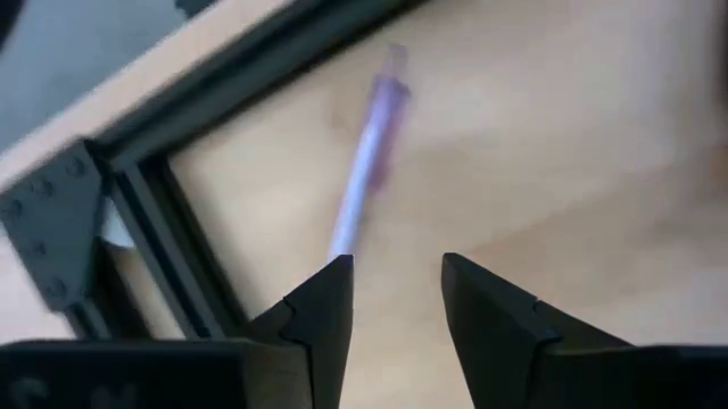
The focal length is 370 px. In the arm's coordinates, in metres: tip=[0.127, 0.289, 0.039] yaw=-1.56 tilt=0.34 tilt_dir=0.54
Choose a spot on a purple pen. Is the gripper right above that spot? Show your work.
Purple pen: pixel (366, 159)
Spot straight below the gripper: (410, 248)
Offset right in the picture ~ -0.018 m
Offset up in the picture ~ 0.036 m
Picture right, in the arm's axes = (cos(yaw), sin(yaw)) = (cos(-1.56), sin(-1.56)) = (0.011, -1.000)
Picture up, in the arm's axes = (-sin(yaw), cos(yaw)) = (1.000, 0.011)
Move = offset right * picture right + offset up * picture up = -0.018 * (0.011, -1.000) + 0.036 * (1.000, 0.011) = (0.036, 0.018) m
New position = tip + move = (0.127, 0.289) + (0.036, 0.018) = (0.163, 0.307) m
Distance to move = sqrt(0.036**2 + 0.018**2) = 0.040 m
Lined up (within 0.02 m)? 0.040 >= 0.02, so no
